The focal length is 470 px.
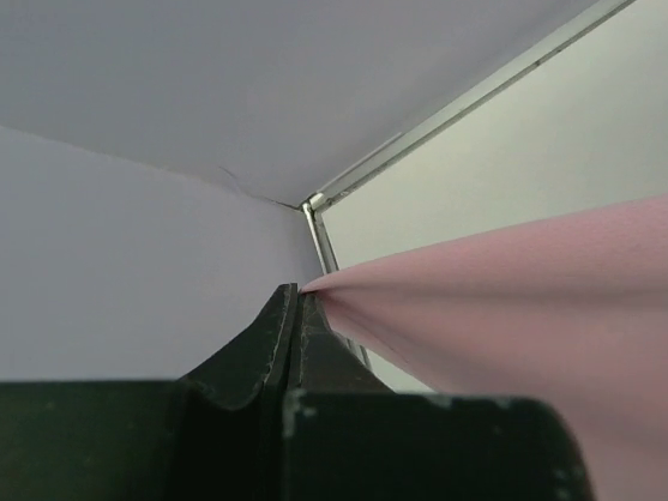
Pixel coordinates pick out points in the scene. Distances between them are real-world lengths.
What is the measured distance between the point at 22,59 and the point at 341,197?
45.2 centimetres

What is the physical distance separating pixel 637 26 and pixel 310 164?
1.392 feet

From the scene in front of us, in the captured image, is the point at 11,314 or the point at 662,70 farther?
the point at 662,70

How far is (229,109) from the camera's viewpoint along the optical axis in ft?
1.771

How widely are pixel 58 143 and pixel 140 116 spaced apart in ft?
0.305

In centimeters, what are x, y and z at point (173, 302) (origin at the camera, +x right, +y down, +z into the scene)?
(-18.0, 5.8, 52.2)

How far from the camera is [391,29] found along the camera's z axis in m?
0.505

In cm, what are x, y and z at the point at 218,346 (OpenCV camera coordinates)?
(-13.5, 11.2, 54.6)

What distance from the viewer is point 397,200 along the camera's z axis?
0.668 m

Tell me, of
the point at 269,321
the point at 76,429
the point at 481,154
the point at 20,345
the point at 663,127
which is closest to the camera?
the point at 76,429

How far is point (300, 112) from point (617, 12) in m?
0.377

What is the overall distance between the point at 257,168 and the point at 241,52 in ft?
0.701

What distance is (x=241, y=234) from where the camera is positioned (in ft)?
2.197

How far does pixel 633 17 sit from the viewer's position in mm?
520

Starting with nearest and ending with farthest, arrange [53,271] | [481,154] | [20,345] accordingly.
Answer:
[20,345], [53,271], [481,154]

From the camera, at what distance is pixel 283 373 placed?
0.269ft

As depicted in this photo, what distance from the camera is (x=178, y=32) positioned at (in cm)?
42.5

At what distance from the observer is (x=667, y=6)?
0.502 m

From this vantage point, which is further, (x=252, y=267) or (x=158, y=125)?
(x=252, y=267)

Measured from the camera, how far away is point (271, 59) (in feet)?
1.611

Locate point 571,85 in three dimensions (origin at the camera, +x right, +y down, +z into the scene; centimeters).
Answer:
(27.4, -19.0, 54.9)

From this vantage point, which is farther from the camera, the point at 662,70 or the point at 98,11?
the point at 662,70

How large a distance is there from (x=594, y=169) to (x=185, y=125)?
46.1cm
